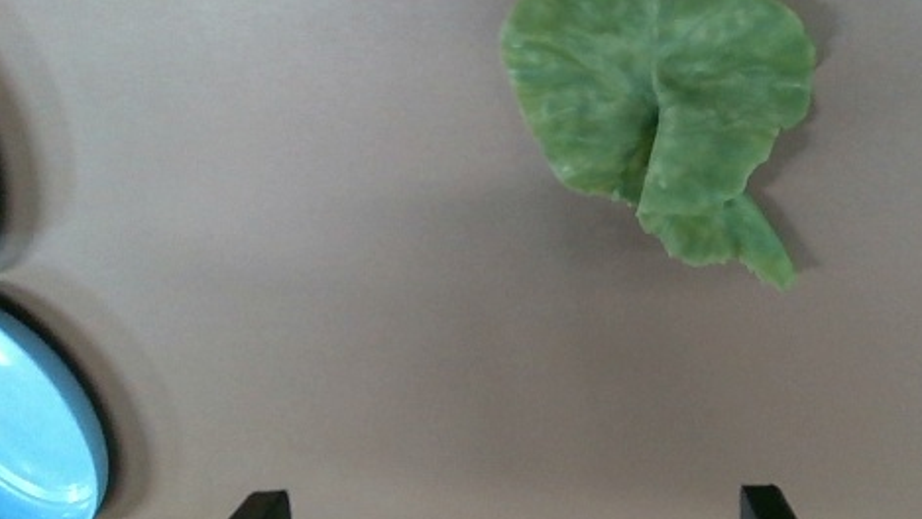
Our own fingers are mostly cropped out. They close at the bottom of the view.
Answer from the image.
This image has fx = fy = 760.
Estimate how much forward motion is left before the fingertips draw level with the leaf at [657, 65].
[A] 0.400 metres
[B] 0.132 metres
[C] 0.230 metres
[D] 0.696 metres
[B] 0.132 metres
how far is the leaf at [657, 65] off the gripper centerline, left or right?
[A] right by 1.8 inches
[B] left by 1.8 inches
[A] right by 1.8 inches
